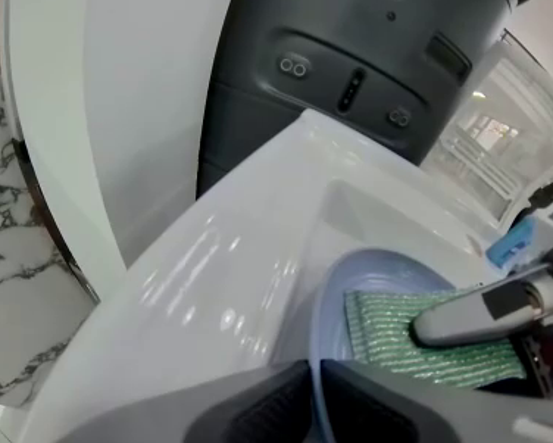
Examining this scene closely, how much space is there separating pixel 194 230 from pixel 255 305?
0.150 feet

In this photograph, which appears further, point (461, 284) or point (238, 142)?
point (238, 142)

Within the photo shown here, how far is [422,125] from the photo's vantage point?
409mm

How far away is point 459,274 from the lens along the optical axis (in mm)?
245

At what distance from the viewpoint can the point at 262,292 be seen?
105 mm

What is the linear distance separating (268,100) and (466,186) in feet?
2.26

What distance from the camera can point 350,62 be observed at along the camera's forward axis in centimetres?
35.0

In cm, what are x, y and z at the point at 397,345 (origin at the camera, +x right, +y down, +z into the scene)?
(8.1, 8.3, 12.1)

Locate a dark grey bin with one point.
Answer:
[362,12]

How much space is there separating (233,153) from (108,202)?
10.79 inches

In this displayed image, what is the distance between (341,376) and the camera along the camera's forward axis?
3.22 inches

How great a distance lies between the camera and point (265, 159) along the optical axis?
17.6 centimetres

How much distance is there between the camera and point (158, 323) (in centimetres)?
7.2

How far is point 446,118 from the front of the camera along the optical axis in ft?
1.32

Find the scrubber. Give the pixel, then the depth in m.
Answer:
[386,334], 0.126 m

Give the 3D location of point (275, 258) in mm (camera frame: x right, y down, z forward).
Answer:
(-1, 21, 123)

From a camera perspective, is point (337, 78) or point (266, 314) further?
point (337, 78)

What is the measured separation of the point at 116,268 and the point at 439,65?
712mm
